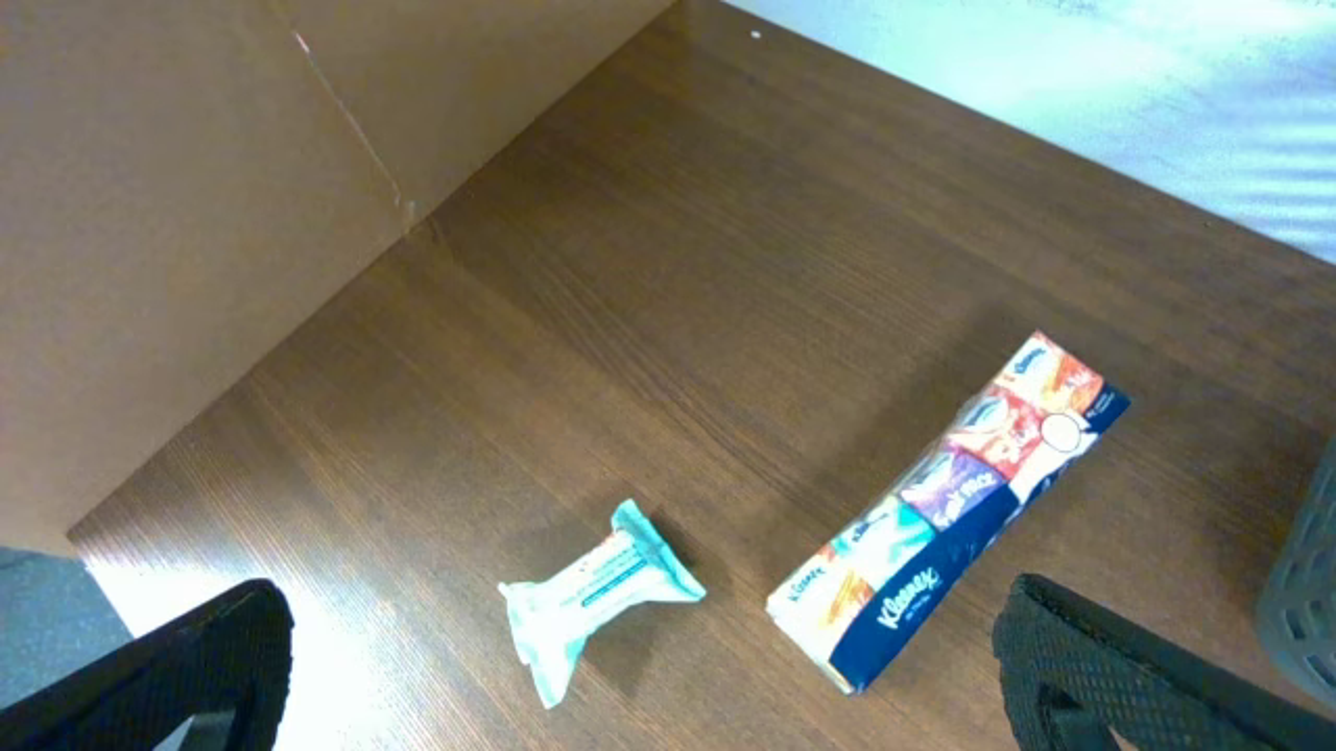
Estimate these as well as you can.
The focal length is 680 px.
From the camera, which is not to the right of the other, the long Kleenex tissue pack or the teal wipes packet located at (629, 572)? the teal wipes packet
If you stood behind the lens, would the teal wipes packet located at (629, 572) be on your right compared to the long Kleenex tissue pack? no
